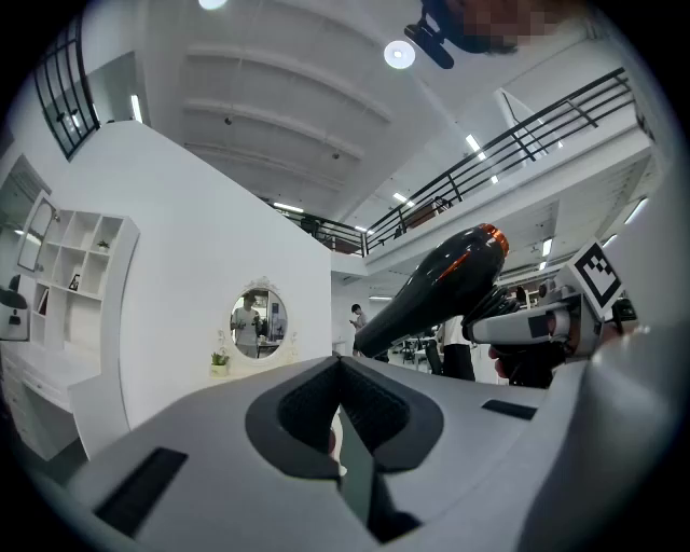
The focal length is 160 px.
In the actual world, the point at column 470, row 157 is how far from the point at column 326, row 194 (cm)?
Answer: 470 cm
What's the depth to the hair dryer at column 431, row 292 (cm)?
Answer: 17 cm
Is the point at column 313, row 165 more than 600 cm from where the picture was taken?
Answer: no
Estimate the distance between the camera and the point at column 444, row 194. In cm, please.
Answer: 293 cm
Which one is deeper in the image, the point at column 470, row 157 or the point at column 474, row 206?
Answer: the point at column 470, row 157
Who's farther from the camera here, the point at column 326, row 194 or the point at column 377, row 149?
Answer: the point at column 326, row 194
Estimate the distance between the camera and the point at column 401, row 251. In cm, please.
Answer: 334 cm
